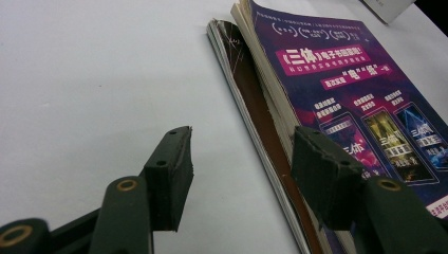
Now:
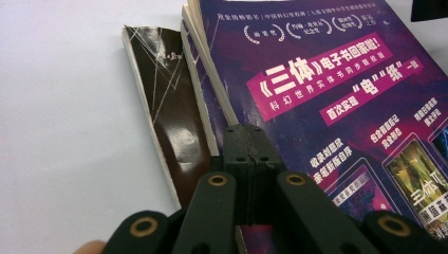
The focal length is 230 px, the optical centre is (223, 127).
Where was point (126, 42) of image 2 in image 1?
[212, 28]
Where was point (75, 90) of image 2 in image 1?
[178, 53]
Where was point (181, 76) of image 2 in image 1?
[244, 54]
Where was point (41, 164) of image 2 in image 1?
[163, 90]
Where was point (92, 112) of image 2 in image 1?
[189, 67]
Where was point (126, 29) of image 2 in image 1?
[213, 20]
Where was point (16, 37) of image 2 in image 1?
[140, 18]
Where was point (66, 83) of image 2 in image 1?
[172, 48]
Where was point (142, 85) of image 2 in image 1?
[223, 53]
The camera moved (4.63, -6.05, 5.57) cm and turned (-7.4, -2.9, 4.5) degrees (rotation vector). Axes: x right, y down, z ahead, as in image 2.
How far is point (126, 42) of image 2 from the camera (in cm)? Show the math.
Match in image 1: (212, 28)
Lens distortion: small
With the camera's turn undone = (212, 28) rotated by (7.4, 2.9, -4.5) degrees = (214, -8)
Parallax in x = 214 - 126 = 88 px
Pixels from centre = 214 - 223 = -9 px
Depth = (focal length * move right - pixels from centre * move ahead) / parallax = (230 * 4.63 - (-9) * 5.57) / 88 = (1064.9 - (-50.13)) / 88 = 1115.03 / 88 = 12.7 cm
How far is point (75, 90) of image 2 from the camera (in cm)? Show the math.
Match in image 1: (178, 53)
Lens distortion: small
With the camera's turn undone = (178, 53) rotated by (7.4, 2.9, -4.5) degrees = (181, 23)
Parallax in x = 181 - 75 = 106 px
Pixels from centre = 181 - 223 = -42 px
Depth = (focal length * move right - pixels from centre * move ahead) / parallax = (230 * 4.63 - (-42) * 5.57) / 106 = (1064.9 - (-233.94)) / 106 = 1298.84 / 106 = 12.3 cm
